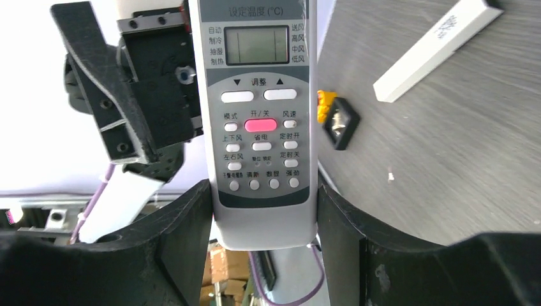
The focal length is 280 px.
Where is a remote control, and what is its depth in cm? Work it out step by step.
Pixel: (254, 35)
Edge pixels: (203, 125), (316, 123)
Span in the image = sqrt((316 - 203)^2 + (125 - 123)^2) = 113 px
Actual span: about 5.1 cm
Distance = focal length * actual span / span in the image = 280 * 5.1 / 113 = 12.6 cm
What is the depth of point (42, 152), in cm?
63.7
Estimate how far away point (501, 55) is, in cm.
25.2
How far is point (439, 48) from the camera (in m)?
0.288
